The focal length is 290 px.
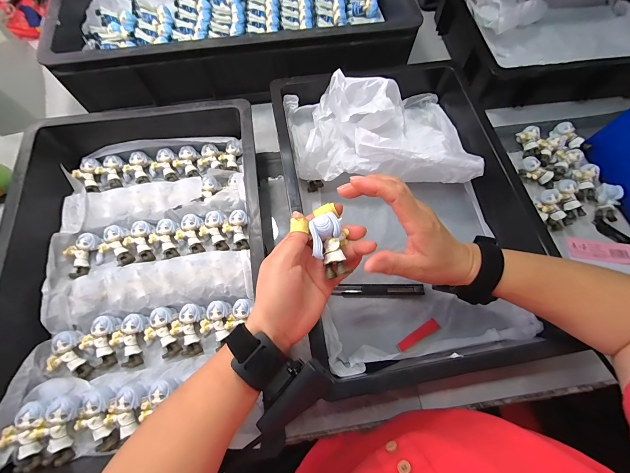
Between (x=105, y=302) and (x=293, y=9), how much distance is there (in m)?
0.581

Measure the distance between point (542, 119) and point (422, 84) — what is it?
9.14 inches

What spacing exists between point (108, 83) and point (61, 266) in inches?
13.45

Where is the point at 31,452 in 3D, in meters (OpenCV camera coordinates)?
(-0.304, 0.231, 0.308)

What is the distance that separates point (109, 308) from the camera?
1.269 ft

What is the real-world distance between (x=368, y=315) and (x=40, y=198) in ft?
1.547

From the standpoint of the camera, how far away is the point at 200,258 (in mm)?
393

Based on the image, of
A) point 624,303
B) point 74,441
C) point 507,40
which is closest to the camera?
point 624,303

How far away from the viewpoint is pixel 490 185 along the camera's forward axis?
0.413 m

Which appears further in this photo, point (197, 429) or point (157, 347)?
point (157, 347)

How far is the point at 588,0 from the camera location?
1.947ft

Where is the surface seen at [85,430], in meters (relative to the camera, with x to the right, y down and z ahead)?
(-0.257, 0.217, 0.321)

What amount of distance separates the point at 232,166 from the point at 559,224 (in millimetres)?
509

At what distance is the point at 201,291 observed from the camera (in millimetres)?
381

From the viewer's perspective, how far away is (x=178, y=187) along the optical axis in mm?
436

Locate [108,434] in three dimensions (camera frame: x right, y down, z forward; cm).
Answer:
(-22.8, 21.8, 31.6)

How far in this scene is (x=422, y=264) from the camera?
0.261m

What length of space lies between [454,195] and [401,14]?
0.311 meters

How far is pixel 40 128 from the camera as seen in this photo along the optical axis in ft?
1.311

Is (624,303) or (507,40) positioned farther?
(507,40)

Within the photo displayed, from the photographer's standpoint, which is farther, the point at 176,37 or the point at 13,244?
the point at 176,37

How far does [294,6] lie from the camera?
53.6 centimetres

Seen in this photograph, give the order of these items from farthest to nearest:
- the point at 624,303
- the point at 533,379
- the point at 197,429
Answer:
the point at 533,379 → the point at 624,303 → the point at 197,429
